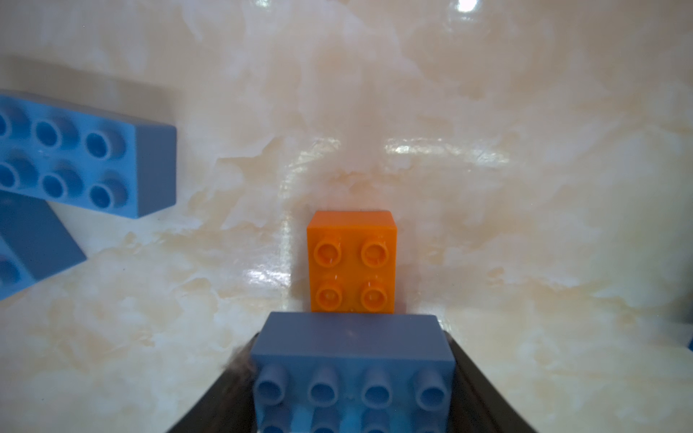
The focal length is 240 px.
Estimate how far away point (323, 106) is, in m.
0.09
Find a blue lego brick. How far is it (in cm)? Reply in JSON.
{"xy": [83, 157], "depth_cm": 7.8}
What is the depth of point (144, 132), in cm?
7.9
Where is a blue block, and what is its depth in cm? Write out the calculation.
Pixel: (354, 373)
Edge pixels: (258, 372), (453, 372)
Span in the image = 453 − 258 = 195 px
Actual span ≈ 5.9 cm
Distance from the camera = focal length × actual span ÷ span in the image = 240 × 5.9 ÷ 195 = 7.3 cm
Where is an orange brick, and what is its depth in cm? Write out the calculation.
Pixel: (352, 239)
Edge pixels: (308, 262), (395, 262)
Span in the image = 395 − 308 = 87 px
Actual span ≈ 2.9 cm
Distance from the camera = focal length × actual span ÷ span in the image = 240 × 2.9 ÷ 87 = 8.0 cm
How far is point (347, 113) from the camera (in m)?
0.09
